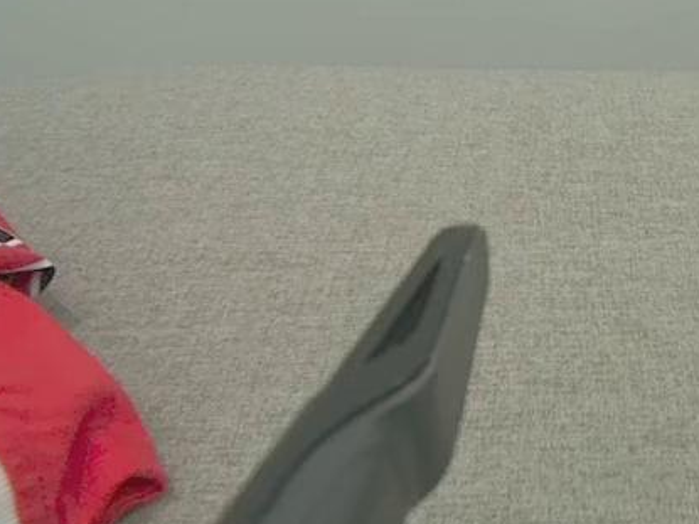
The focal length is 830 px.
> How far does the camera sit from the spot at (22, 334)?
Close to 21 cm.
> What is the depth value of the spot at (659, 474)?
About 18 cm from the camera.
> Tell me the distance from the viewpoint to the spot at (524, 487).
The depth is 19 cm.
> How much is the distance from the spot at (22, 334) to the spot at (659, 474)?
My estimate is 15 cm.
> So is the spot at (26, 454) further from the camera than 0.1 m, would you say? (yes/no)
yes
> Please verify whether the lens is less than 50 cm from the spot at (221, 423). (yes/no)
yes
